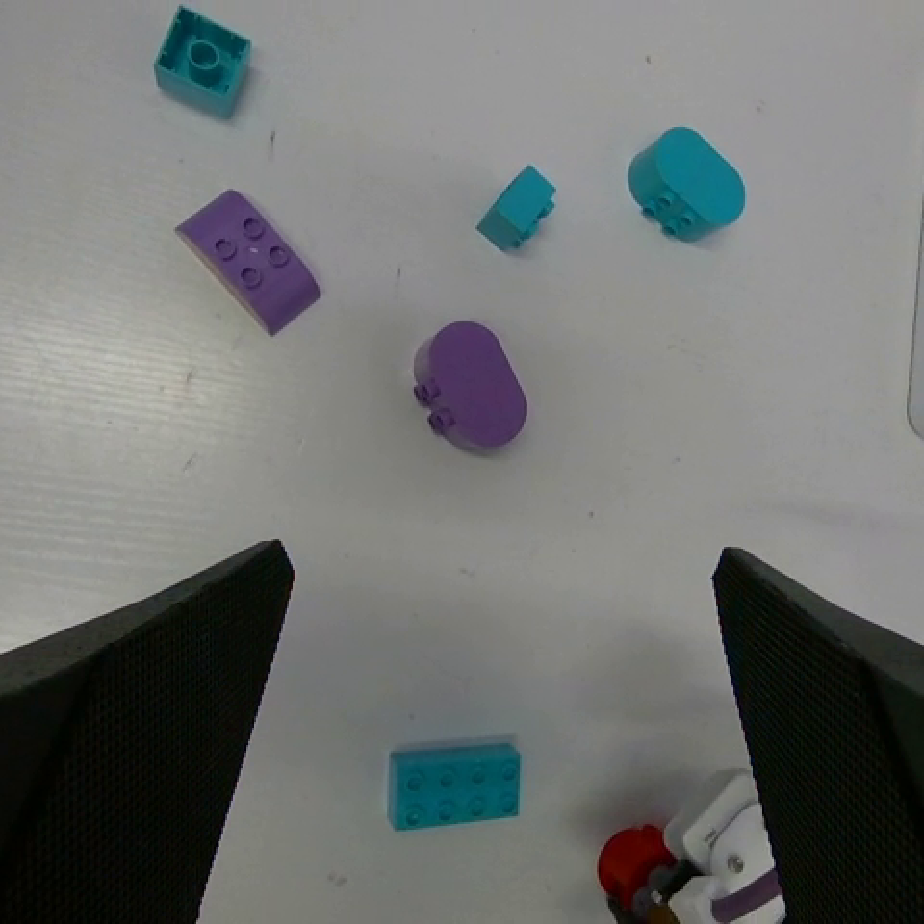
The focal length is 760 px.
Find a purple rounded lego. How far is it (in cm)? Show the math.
Position in the image: (470, 385)
Edge pixels: (438, 331), (497, 448)
Size in pixels = √((497 - 438)² + (448 - 331)²) = 131 px
True size ≈ 6.2 cm
Depth = focal length × true size / size in pixels = 760 × 6.2 / 131 = 36.0 cm
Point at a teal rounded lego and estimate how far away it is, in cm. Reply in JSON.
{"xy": [686, 183], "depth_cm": 40.7}
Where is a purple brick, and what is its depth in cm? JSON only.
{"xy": [247, 260], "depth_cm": 33.3}
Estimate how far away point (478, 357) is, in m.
0.360
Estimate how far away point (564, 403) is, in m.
0.410
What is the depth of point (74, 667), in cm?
8.5
